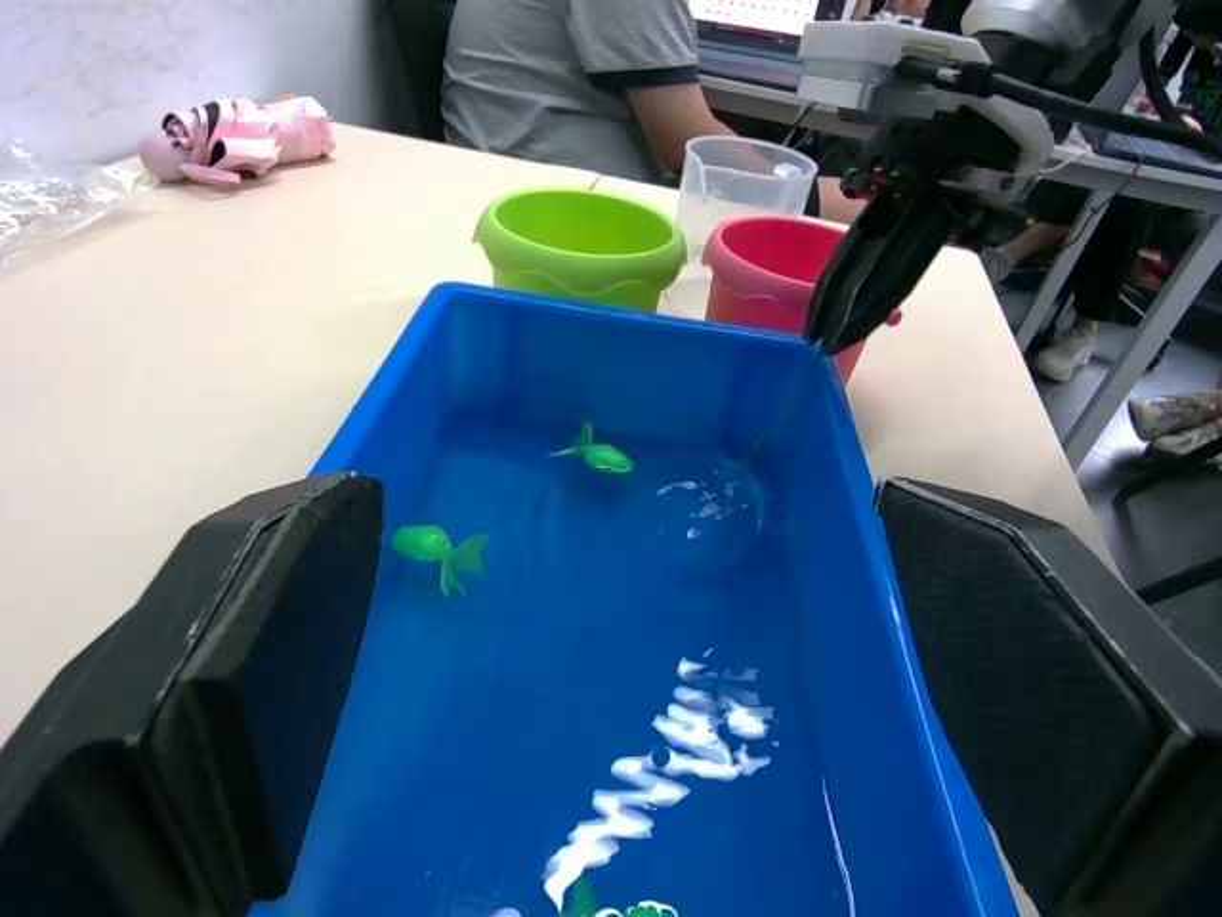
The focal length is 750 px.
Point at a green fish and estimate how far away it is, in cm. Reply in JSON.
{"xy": [422, 543], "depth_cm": 29.4}
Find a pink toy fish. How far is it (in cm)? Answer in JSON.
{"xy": [218, 142], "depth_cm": 63.0}
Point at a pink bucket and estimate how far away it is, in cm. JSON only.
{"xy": [770, 297], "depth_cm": 36.1}
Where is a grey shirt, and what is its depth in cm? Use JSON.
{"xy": [541, 71], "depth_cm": 95.2}
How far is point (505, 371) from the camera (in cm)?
36.4
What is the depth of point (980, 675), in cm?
7.5
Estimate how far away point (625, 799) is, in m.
0.231
